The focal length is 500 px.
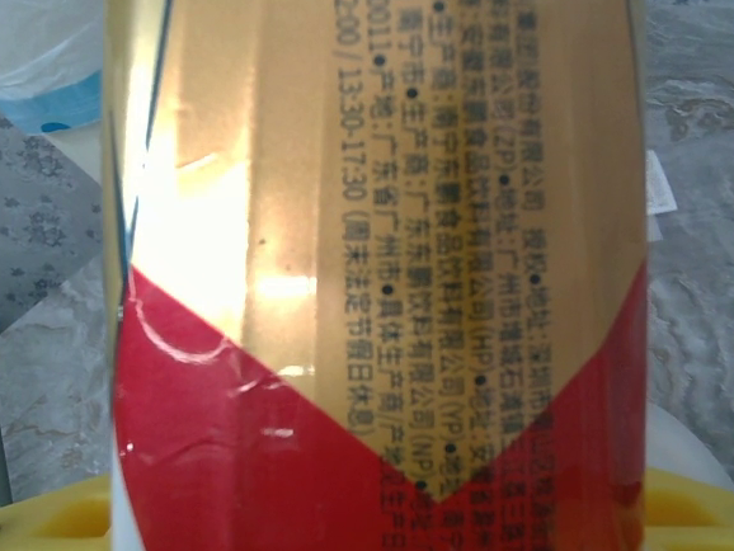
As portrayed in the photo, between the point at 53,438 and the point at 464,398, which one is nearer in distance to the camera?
the point at 464,398

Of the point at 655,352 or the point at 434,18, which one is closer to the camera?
the point at 434,18

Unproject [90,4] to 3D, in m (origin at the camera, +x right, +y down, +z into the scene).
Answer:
(-0.169, -0.166, 0.302)

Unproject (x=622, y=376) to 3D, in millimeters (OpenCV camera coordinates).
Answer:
(29, 11, 55)

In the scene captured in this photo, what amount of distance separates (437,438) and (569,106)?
0.04 meters

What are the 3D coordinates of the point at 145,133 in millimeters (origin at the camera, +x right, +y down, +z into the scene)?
(-24, -16, 54)

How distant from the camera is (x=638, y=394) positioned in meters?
0.06

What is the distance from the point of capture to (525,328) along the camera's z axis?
0.176ft

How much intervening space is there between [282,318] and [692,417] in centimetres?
26.9

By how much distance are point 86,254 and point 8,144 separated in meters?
0.15

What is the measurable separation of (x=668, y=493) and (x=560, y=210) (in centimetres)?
4.3

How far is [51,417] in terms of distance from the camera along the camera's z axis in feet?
1.39

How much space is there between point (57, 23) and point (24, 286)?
0.40 metres

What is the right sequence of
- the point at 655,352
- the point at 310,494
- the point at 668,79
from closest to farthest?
the point at 310,494 → the point at 655,352 → the point at 668,79

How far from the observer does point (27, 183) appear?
550mm

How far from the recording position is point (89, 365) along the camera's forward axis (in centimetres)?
44.8

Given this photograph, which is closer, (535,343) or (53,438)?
(535,343)

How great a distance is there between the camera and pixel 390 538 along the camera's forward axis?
0.167 feet

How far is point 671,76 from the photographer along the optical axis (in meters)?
0.40

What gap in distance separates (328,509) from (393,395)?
1.4 cm

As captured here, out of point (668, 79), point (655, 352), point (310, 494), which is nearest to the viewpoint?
point (310, 494)

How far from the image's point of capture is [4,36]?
1.033ft

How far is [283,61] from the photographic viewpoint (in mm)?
55
